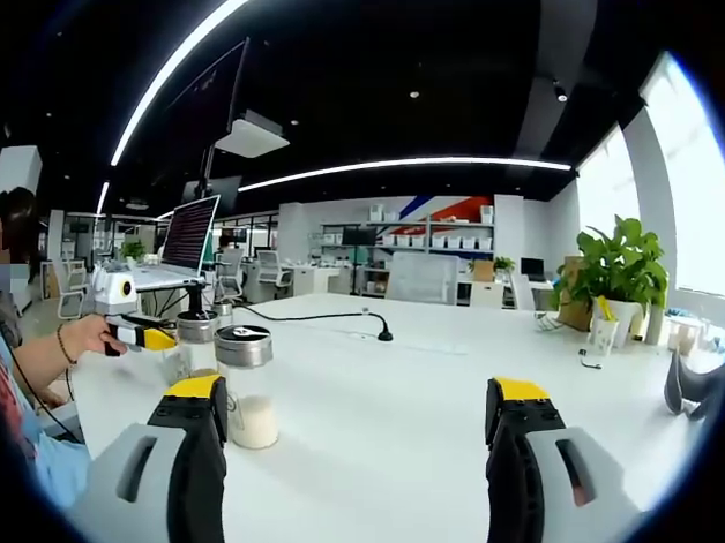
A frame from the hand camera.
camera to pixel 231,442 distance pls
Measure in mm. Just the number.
177
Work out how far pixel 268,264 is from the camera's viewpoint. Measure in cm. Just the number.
374.6
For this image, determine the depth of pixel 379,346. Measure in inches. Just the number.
20.8
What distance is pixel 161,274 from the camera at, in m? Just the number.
0.553
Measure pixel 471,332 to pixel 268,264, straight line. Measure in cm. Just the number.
362.5
